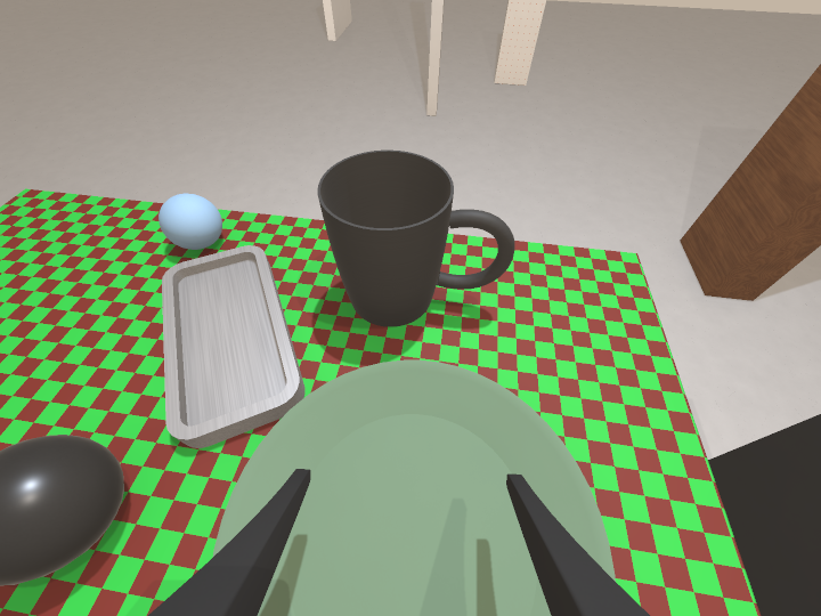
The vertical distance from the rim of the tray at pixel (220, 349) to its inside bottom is 0.8 centimetres.
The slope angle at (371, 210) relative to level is 86°.
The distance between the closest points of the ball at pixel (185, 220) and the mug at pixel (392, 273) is 11.2 centimetres.
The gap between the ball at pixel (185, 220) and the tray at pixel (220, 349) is 1.5 centimetres.
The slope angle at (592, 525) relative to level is 23°.
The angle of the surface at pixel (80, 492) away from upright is 27°.
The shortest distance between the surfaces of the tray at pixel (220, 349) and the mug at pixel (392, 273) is 4.5 centimetres.
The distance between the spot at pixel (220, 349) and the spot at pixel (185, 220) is 10.6 centimetres.
